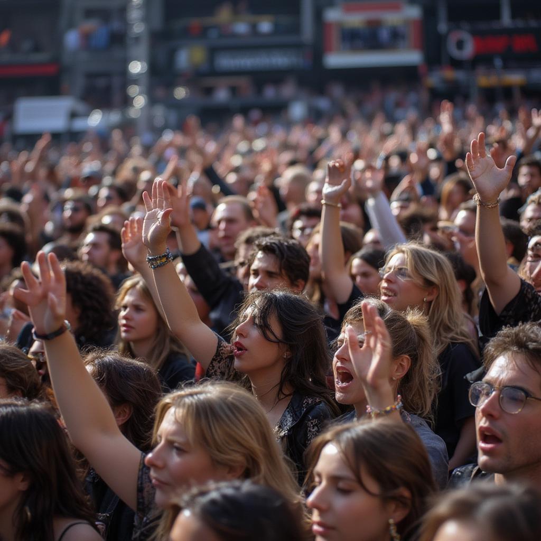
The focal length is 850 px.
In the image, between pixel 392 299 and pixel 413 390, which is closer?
pixel 413 390

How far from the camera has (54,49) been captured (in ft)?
130

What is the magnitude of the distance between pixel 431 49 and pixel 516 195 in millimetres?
27188

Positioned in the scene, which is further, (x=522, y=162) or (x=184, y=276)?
(x=522, y=162)

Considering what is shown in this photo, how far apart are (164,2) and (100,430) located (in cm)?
3628

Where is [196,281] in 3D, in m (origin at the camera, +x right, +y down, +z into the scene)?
(-0.40, 0.06, 4.62)

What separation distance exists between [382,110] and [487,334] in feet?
82.9

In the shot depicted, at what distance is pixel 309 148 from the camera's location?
14.7m

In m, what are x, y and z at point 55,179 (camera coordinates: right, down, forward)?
(-2.83, -1.20, 11.22)

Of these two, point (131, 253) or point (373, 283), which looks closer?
point (131, 253)

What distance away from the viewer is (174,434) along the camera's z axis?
2.54m

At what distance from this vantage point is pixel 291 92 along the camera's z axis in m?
31.9

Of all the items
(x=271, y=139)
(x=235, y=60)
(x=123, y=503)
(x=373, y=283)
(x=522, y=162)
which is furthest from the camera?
(x=235, y=60)

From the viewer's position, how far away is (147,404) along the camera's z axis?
3375mm

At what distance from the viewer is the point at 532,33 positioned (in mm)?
13625

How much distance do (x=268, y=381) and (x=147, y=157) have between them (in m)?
13.8

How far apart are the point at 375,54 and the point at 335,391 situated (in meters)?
31.6

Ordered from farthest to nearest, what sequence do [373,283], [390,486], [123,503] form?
[373,283] → [123,503] → [390,486]

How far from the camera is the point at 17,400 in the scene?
9.62 feet

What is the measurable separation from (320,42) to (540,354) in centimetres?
3286

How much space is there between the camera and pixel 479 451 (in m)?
2.65

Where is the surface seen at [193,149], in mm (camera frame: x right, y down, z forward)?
(-960, -1497, 10539)

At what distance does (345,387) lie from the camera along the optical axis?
3088 millimetres
